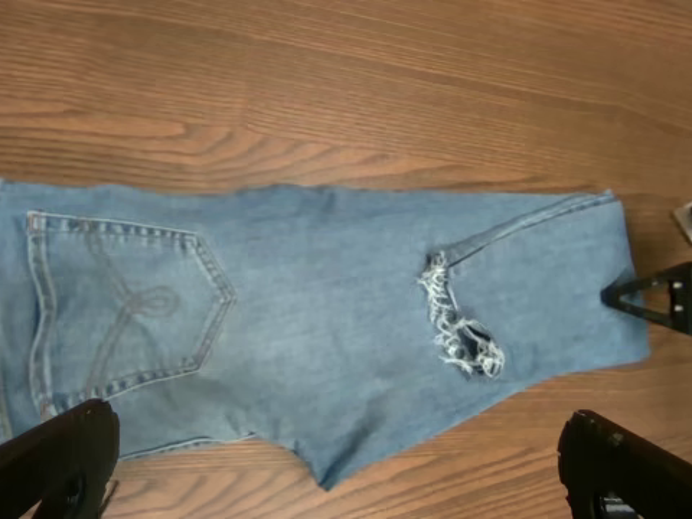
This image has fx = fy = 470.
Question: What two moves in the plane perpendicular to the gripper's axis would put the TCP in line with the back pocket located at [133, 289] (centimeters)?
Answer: left: 16.3 cm, down: 10.9 cm

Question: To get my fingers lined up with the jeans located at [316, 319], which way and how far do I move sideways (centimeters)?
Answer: left: 2.2 cm

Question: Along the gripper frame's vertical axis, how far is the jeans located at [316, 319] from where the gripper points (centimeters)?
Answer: down: 15.5 cm

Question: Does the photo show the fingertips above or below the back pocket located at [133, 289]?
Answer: below

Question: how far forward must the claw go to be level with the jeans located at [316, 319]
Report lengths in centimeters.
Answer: about 27.6 cm

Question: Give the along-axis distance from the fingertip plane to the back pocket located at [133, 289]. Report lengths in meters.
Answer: about 0.247 m

